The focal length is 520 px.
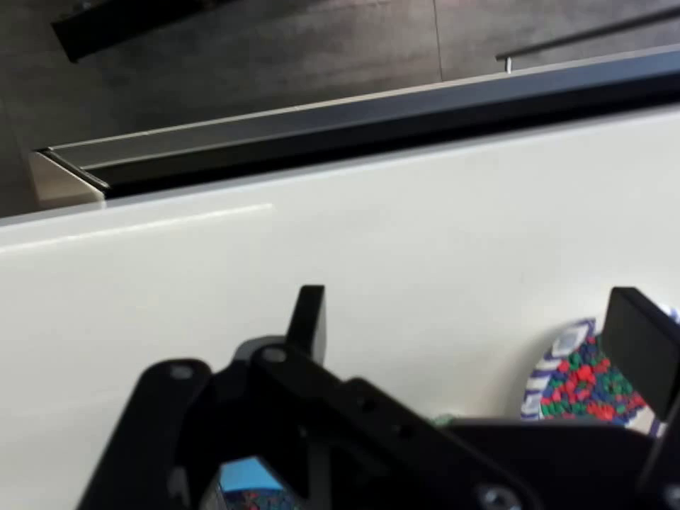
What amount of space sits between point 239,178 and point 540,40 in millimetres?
991

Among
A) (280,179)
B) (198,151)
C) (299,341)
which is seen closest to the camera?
(299,341)

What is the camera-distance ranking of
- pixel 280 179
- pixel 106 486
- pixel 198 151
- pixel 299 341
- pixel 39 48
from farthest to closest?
pixel 39 48 → pixel 198 151 → pixel 280 179 → pixel 299 341 → pixel 106 486

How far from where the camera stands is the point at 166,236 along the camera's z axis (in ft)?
1.103

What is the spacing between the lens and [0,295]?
1.111 ft

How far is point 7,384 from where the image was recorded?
14.02 inches

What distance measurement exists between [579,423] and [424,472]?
4.0 cm

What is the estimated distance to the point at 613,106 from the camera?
0.372m

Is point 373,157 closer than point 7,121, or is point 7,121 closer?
point 373,157

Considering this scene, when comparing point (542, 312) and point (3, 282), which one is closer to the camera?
point (3, 282)

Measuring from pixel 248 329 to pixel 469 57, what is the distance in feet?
3.125

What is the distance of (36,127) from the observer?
42.54 inches

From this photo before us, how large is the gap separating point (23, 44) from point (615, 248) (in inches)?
44.13

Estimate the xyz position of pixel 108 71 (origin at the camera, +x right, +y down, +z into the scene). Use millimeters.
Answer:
(-460, -366, 1061)

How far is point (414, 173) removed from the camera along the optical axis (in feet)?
1.102

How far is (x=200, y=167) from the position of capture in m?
0.374

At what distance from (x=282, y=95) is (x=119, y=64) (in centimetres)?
32.3

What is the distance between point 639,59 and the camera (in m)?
0.369

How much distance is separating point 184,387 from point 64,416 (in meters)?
0.315

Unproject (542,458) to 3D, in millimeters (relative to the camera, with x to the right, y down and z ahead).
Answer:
(34, 34, 86)

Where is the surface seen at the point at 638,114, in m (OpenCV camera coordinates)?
(0.203, -0.096, 0.345)

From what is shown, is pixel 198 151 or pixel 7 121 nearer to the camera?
pixel 198 151

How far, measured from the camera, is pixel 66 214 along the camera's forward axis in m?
0.329
